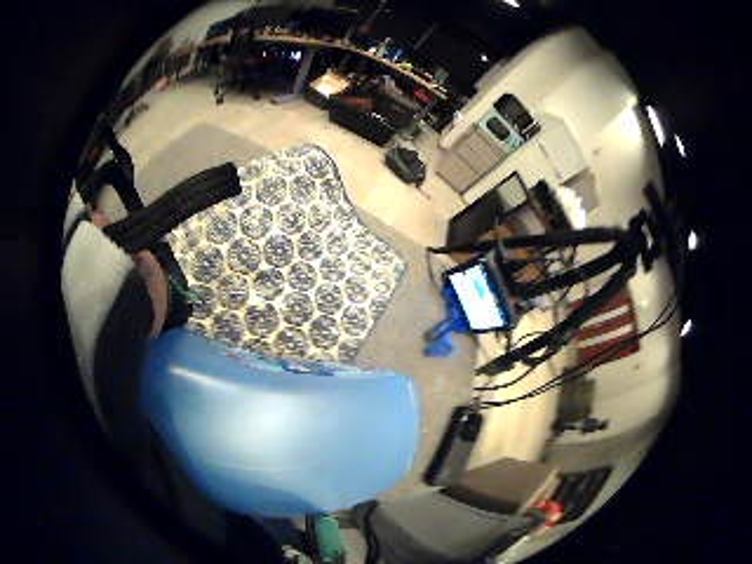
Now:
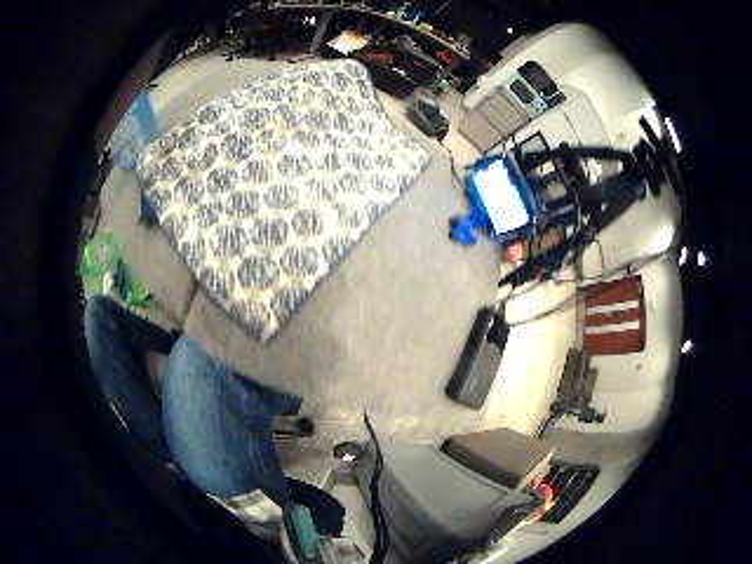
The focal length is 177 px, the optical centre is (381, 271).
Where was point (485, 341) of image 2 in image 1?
[458, 438]
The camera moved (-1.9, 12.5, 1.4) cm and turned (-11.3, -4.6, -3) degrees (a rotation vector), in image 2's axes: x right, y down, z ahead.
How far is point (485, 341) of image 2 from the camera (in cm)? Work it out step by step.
In image 1: (458, 438)
Lens distortion: too large to triangulate
Estimated depth ≈ 21.0 cm
